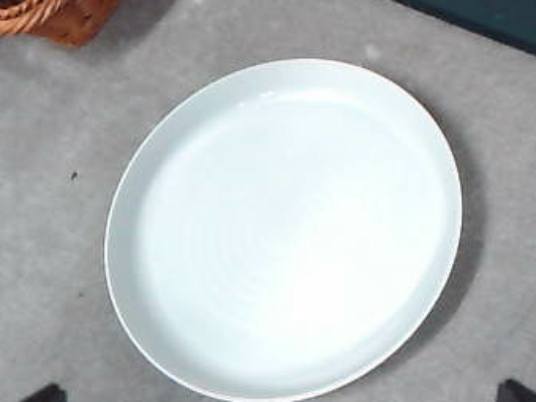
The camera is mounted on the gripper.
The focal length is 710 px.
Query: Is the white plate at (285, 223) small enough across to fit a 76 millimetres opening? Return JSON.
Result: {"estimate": false}
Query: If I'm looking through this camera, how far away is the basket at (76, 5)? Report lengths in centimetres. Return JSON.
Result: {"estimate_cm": 43.4}
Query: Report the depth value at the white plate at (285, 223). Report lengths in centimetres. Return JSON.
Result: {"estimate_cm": 37.0}
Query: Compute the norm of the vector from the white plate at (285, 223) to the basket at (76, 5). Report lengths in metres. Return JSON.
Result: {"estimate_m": 0.195}
